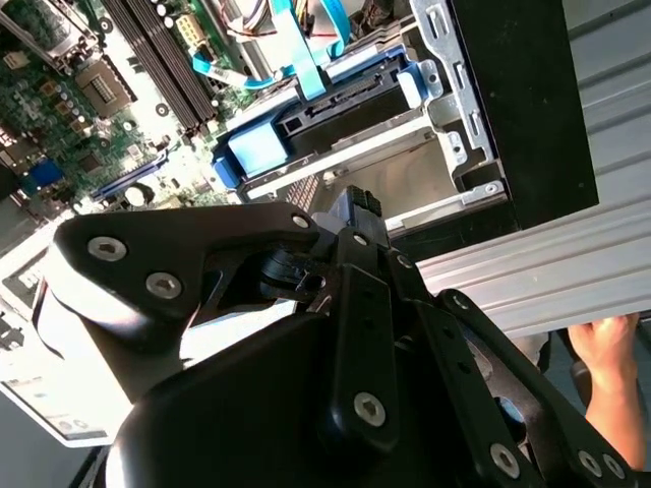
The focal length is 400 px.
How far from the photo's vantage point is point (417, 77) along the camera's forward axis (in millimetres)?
177

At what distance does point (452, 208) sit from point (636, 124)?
0.789ft

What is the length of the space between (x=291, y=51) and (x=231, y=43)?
7.91 inches

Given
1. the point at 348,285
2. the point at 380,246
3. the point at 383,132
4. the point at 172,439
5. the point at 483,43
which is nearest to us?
the point at 172,439

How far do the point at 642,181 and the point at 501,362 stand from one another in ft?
1.14

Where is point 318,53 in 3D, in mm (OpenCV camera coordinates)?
(-3, -119, 252)

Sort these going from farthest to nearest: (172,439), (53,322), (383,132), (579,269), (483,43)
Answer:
(579,269)
(383,132)
(483,43)
(53,322)
(172,439)

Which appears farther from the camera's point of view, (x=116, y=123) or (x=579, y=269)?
(x=579, y=269)

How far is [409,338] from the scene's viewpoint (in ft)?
0.32

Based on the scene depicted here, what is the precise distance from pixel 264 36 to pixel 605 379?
0.62 metres

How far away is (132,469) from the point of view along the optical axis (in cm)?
4.9

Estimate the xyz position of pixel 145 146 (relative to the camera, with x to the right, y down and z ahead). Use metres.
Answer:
(-0.168, -0.090, 0.376)

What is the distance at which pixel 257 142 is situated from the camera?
8.19 inches

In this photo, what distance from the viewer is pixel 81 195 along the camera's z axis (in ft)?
1.37

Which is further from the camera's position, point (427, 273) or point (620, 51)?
point (427, 273)

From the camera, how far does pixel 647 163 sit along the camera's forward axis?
1.115ft

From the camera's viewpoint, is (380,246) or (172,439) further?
(380,246)

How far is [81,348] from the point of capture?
7.1cm

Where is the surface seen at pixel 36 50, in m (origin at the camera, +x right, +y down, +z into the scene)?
(-0.237, -0.158, 0.328)

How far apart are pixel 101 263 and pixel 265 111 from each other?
153mm

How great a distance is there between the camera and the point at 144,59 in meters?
0.33

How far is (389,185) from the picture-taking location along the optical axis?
307 mm

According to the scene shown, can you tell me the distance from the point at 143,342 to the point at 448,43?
0.16 metres
